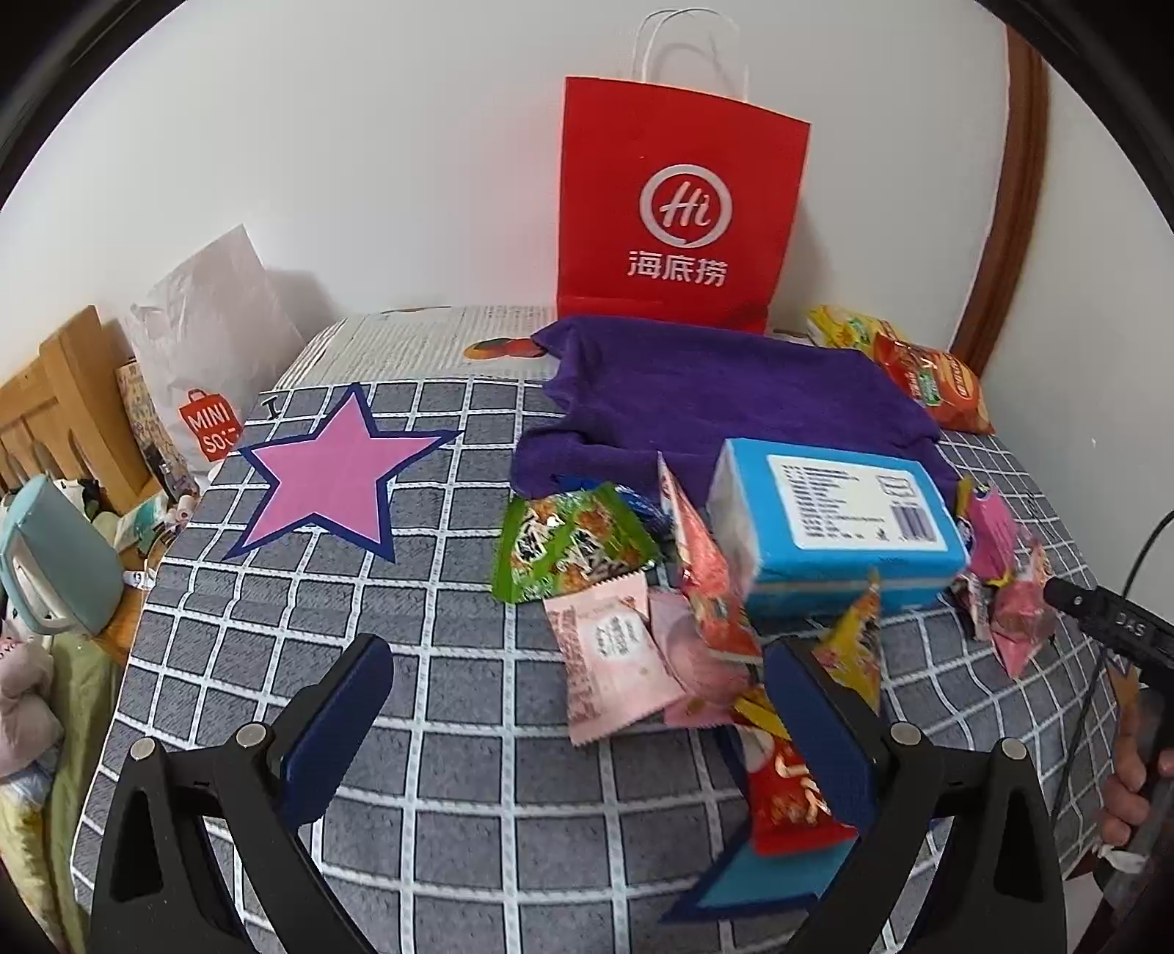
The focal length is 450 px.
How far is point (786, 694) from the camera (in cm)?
9.2
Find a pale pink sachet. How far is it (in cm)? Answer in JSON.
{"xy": [611, 660], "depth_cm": 19.1}
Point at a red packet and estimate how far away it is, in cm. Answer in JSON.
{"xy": [790, 801], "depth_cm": 13.9}
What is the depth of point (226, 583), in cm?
21.1
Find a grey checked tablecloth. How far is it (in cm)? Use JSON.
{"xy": [454, 823], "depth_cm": 14.7}
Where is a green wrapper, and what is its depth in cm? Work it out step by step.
Position in the image: (571, 542)
Opposite edges: (494, 554), (642, 524)
Span in the image = √((642 − 494)² + (554 − 524)²) = 151 px
Physical span ≈ 8.0 cm
Depth = focal length × physical span / span in the image = 450 × 8.0 / 151 = 23.8 cm
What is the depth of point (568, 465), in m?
0.26
